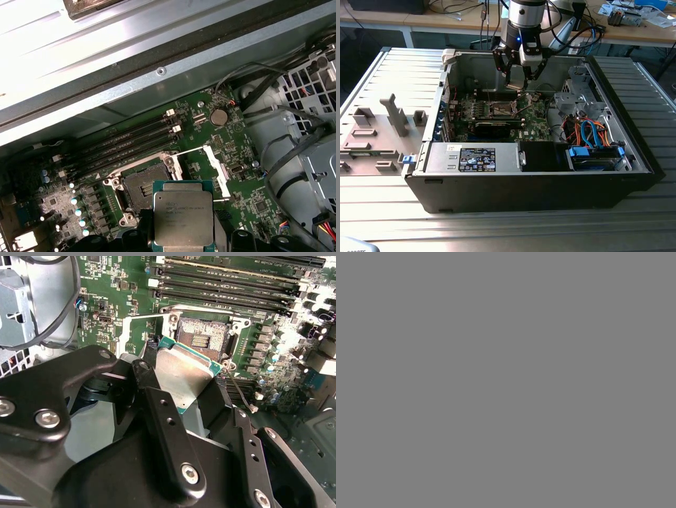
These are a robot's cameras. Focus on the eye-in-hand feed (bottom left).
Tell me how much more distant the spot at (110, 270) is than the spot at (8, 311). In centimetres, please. 5.9
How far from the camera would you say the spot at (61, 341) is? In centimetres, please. 26.7
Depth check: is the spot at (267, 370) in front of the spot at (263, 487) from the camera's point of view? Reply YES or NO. NO.
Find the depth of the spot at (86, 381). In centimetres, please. 10.3
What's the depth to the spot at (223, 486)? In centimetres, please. 7.4
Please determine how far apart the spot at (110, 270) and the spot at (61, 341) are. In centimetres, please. 11.1
